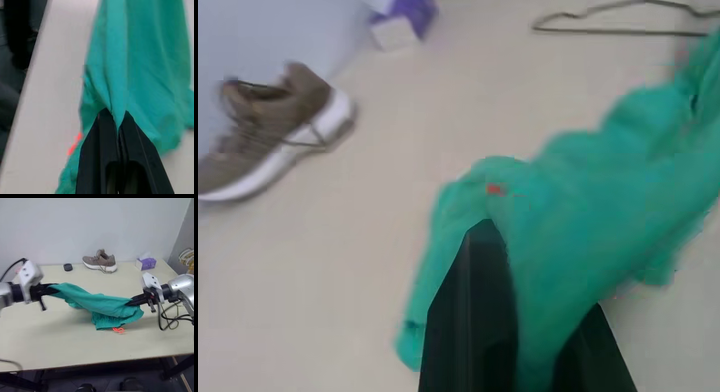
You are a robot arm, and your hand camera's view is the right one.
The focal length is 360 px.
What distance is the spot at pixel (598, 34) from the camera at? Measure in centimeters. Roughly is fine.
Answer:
50 centimeters.
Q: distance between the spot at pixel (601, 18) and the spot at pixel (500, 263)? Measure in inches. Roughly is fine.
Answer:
22 inches.
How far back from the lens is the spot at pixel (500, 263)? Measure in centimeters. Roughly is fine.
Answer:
7 centimeters.
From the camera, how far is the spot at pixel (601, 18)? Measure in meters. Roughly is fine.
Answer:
0.52 meters.
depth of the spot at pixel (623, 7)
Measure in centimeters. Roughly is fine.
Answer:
51 centimeters.
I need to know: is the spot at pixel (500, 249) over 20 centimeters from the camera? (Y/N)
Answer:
N.
